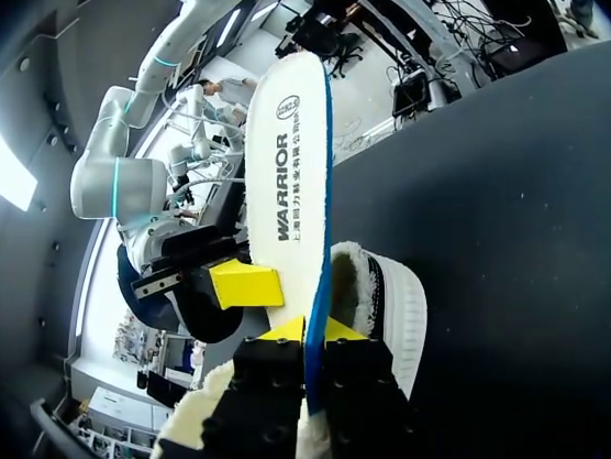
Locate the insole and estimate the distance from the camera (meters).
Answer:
(291, 162), 0.108 meters

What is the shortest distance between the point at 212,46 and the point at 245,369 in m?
6.501

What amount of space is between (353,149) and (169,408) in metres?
3.679

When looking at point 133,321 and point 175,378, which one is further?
point 133,321

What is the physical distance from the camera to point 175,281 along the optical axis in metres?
0.161

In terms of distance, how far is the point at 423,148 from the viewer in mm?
175

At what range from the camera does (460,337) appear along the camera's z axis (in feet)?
0.325

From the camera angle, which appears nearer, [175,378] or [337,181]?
[337,181]

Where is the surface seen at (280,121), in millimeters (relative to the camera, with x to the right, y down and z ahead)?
(-14, -58, 115)

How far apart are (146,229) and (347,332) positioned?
0.264m

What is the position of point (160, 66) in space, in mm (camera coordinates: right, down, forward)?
(-360, -401, 381)

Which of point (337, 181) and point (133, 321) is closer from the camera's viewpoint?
point (337, 181)

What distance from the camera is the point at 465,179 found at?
0.132 m

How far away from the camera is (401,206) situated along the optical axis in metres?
0.177

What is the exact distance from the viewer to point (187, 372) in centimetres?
296.0

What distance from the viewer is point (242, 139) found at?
174.6 centimetres

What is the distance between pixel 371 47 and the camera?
243.1 centimetres

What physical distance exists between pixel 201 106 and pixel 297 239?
1428 millimetres
